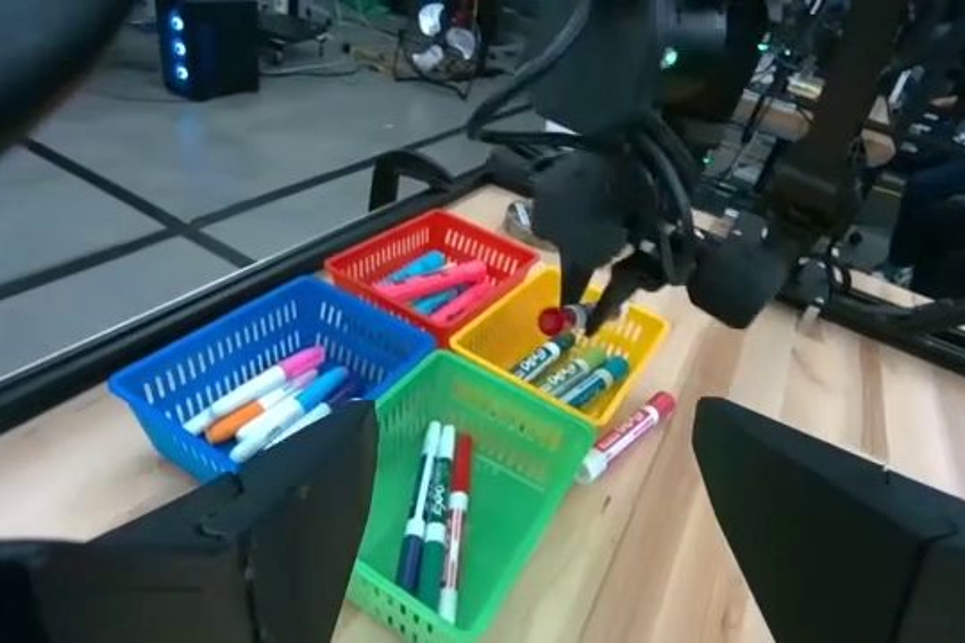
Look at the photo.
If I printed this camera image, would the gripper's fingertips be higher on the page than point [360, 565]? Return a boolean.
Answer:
true
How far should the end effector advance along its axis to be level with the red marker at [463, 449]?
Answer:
224 mm
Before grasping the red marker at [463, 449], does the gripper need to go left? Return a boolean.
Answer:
true
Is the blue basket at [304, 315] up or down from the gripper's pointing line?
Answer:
down
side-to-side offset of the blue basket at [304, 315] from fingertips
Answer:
left 144 mm
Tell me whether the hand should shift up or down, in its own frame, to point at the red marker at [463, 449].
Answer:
down
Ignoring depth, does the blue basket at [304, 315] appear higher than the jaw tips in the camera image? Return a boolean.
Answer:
true
